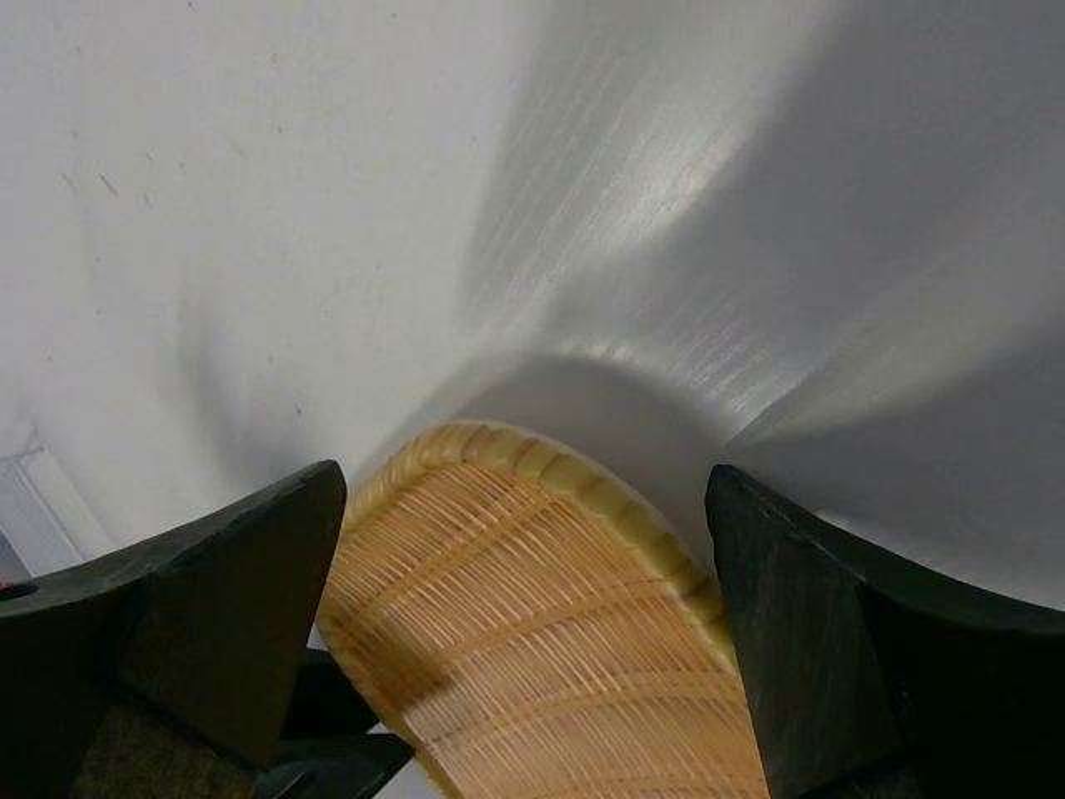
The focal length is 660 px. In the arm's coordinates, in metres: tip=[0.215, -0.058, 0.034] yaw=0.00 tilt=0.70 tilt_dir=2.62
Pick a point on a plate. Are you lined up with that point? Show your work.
Plate: at (549, 666)
Where the gripper would land if lowered straight down: (537, 465)
Error right in the image ≈ -0.002 m
Error up in the image ≈ -0.083 m
Image right, in the arm's axes = (cos(yaw), sin(yaw)) = (cos(0.00), sin(0.00)) = (1.000, 0.000)
Image up, in the arm's axes = (-sin(yaw), cos(yaw)) = (0.000, 1.000)
Move = error right × image right + error up × image up = -0.002 × (1.000, 0.000) + (-0.083) × (0.000, 1.000) = (-0.002, -0.083) m
Target = tip + move = (0.215, -0.058) + (-0.002, -0.083) = (0.213, -0.141) m
Length of the move = √((-0.002)² + (-0.083)²) = 0.083 m
Lined up (within 0.02 m)? 0.083 ≥ 0.02, so no
